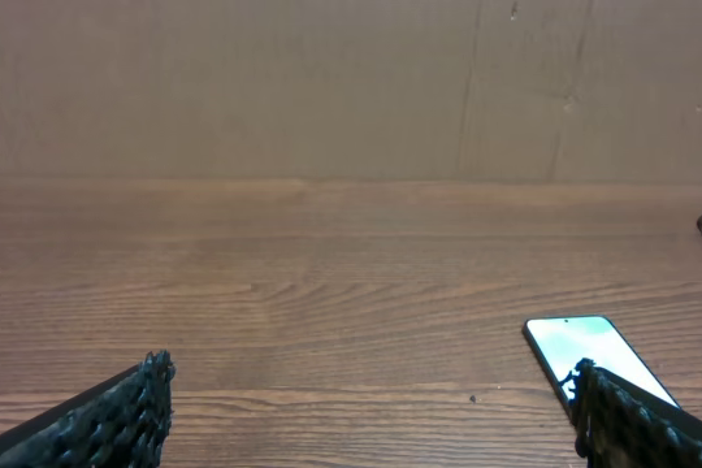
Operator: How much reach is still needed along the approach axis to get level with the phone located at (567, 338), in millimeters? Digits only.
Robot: 196
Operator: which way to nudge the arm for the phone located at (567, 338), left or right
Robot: right
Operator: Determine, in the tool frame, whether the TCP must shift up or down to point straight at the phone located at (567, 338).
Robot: down
